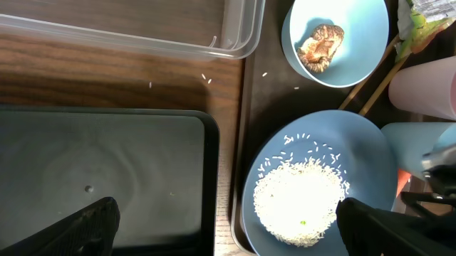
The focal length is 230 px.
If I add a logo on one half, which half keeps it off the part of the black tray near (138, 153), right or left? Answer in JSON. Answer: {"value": "right"}
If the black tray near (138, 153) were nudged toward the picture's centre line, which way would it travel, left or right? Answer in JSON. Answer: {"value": "right"}
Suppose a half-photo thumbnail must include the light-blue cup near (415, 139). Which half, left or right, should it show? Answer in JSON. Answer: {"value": "right"}
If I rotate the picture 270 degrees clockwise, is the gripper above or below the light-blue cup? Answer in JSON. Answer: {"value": "below"}
